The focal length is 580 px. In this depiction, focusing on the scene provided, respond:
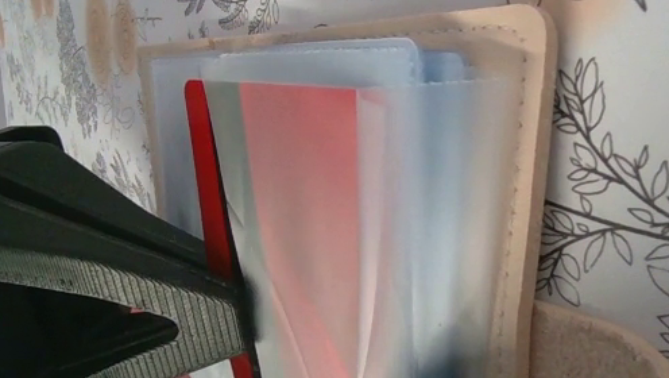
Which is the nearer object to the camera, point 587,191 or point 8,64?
point 587,191

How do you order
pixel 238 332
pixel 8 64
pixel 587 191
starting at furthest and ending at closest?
pixel 8 64
pixel 238 332
pixel 587 191

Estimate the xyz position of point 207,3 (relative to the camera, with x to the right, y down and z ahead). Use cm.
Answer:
(-3.4, -5.1, 16.9)

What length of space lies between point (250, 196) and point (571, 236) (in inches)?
2.74

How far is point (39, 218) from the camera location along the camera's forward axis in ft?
0.440

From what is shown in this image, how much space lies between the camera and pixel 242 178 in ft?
0.407

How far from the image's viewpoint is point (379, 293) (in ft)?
0.322

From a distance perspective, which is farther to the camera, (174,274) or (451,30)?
(174,274)

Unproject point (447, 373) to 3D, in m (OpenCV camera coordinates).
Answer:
(0.018, 0.030, 0.090)

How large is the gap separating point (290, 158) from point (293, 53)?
0.063 feet

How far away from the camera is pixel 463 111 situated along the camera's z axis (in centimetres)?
8.3

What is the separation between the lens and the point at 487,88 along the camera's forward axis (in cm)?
8.1

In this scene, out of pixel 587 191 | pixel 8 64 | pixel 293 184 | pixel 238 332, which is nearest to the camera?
pixel 587 191

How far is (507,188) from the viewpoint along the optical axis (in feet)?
0.265

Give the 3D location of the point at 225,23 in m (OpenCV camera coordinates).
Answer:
(-0.028, -0.043, 0.159)

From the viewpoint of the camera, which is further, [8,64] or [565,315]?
[8,64]

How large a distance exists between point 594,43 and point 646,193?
20 millimetres

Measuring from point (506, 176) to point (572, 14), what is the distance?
0.023m

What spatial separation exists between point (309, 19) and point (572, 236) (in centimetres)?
7.5

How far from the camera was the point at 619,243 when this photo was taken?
68mm

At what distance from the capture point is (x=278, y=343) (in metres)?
0.129

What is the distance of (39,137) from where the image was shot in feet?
0.627

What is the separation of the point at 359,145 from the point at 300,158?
0.056 feet
